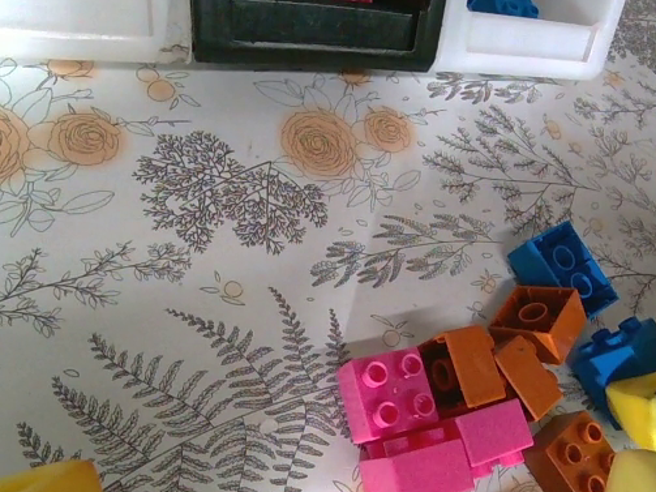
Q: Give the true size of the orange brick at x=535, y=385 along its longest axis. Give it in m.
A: roughly 0.032 m
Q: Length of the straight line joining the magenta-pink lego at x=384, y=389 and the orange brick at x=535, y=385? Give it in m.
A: roughly 0.064 m
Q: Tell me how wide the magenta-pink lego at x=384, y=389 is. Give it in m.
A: roughly 0.035 m
